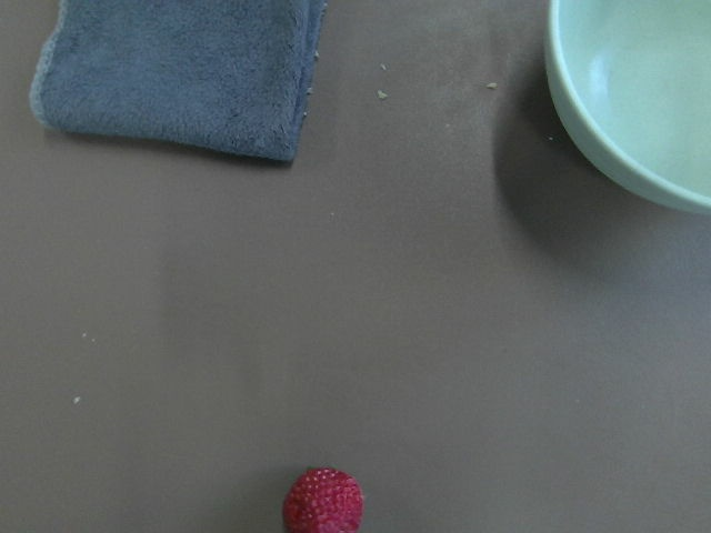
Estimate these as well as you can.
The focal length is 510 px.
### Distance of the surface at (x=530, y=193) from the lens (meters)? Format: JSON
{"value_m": 0.228}

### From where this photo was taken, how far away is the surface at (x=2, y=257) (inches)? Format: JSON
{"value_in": 9.6}

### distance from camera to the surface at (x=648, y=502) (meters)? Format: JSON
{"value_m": 0.211}

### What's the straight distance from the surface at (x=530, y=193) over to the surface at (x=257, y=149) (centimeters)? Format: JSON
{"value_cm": 12.3}

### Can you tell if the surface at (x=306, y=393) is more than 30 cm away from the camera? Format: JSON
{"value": false}

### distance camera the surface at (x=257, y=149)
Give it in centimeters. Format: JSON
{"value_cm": 22.9}

